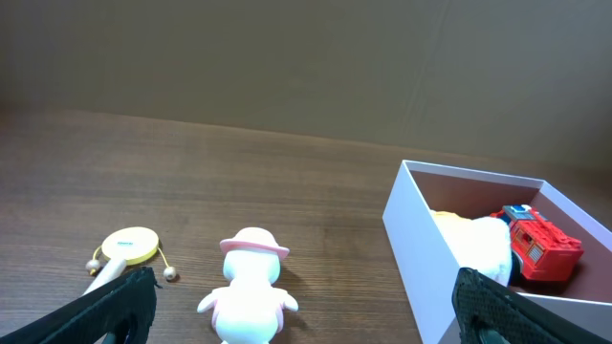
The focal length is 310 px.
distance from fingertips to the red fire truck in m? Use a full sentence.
The red fire truck sits 0.328 metres from the gripper's fingertips.
